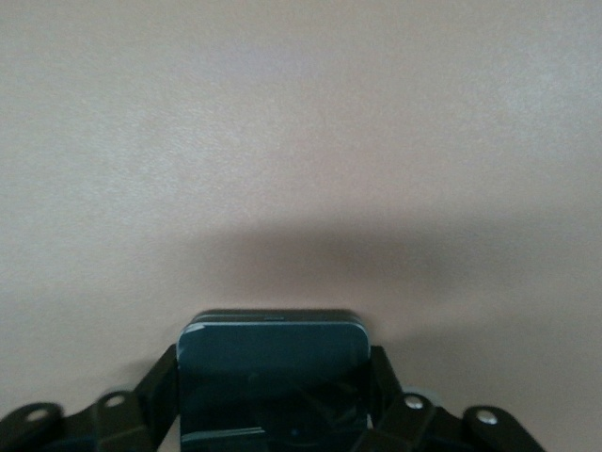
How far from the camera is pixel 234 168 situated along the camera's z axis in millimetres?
148

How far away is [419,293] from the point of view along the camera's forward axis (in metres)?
0.154

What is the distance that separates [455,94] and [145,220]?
0.137 m

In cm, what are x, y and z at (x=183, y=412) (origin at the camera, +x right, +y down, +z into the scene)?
(-4.4, 6.9, 13.4)

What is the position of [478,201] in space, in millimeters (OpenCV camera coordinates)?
(74, -11, 152)

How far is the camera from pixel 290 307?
15.2 centimetres

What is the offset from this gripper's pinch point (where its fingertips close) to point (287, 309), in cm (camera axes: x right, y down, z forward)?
(0.4, -2.6, -1.2)

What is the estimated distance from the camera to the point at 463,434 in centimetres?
10.1

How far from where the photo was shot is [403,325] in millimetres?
154

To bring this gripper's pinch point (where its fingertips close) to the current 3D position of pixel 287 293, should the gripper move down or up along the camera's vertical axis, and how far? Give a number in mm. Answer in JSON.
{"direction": "up", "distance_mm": 32}

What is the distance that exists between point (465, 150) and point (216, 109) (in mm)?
103

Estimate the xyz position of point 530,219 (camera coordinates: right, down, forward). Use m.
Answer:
(0.097, -0.003, 0.154)

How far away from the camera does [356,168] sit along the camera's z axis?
0.491 ft

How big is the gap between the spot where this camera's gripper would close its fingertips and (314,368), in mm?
32

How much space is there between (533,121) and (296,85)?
100mm

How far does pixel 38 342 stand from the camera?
0.487 feet

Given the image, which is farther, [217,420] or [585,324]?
[585,324]

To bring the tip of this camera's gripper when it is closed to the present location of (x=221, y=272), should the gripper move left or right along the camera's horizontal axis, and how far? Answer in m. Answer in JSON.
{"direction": "left", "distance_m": 0.023}

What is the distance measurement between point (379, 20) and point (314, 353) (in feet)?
0.441

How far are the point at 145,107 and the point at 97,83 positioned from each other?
0.069 ft

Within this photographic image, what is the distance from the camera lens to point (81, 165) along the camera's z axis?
0.145m

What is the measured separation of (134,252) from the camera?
14.8 cm

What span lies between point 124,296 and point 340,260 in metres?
0.090
